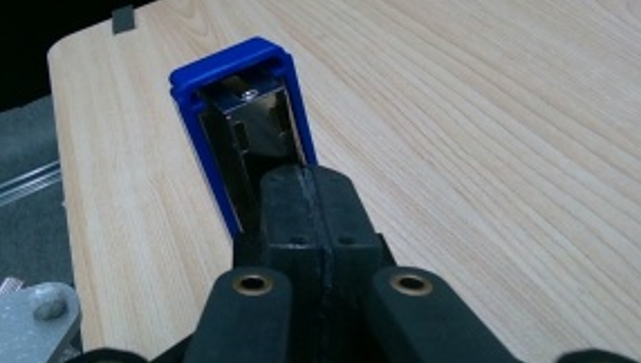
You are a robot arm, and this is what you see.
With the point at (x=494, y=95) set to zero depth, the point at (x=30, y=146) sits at 1.089 m.
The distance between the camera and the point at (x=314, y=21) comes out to 0.366 m.
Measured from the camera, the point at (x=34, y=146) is 1.366 m away.
